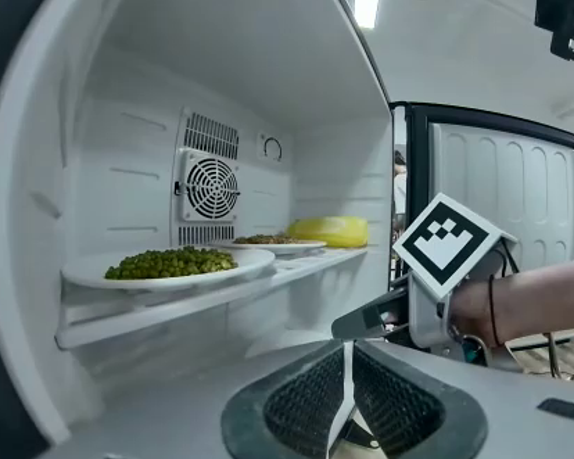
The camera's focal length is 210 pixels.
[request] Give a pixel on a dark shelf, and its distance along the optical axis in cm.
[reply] There isn't a dark shelf in this view.
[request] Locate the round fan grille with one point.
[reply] (208, 183)
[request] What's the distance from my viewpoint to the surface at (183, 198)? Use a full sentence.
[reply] The estimated depth of the surface at (183, 198) from the camera is 26.1cm.
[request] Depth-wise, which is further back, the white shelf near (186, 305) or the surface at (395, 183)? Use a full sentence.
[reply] Comparing how far the white shelf near (186, 305) and the surface at (395, 183) are from the camera, the farther is the surface at (395, 183).
